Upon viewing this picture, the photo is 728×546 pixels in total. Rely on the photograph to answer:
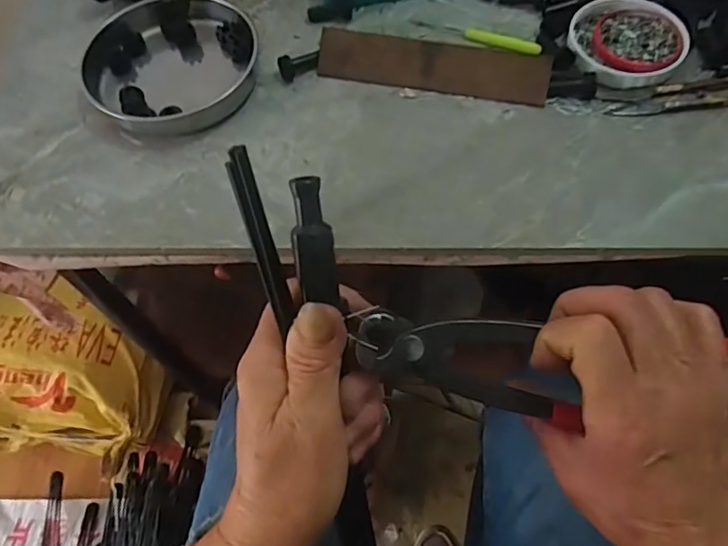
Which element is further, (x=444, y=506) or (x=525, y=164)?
(x=444, y=506)

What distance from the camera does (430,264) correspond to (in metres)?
0.403

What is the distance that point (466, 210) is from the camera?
399 millimetres

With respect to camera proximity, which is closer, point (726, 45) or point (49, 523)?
point (726, 45)

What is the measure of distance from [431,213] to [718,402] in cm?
21.3

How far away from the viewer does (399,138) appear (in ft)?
1.416

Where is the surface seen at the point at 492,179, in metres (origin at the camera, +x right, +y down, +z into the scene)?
(0.094, -0.068, 0.411)

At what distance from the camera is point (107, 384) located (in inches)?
37.89

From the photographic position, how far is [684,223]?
385 mm

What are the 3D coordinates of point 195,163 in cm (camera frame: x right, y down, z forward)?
(-13.0, -8.5, 43.0)

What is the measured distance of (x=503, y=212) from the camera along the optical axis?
1.301 feet

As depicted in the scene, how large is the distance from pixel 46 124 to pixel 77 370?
60.5 cm

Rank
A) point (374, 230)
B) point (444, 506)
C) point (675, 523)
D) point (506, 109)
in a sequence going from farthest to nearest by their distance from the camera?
point (444, 506) > point (506, 109) > point (374, 230) > point (675, 523)

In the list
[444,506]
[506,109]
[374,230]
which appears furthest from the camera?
[444,506]

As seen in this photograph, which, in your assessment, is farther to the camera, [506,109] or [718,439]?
[506,109]

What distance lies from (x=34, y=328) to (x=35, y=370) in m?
0.078

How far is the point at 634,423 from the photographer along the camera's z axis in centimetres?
22.7

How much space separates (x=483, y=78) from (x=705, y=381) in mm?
289

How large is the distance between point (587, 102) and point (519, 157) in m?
0.078

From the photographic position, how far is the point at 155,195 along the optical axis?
1.362 ft

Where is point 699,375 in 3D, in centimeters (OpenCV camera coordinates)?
(14.3, 4.4, 24.1)

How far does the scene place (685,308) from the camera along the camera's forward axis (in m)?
0.261

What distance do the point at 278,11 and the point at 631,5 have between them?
0.306 metres
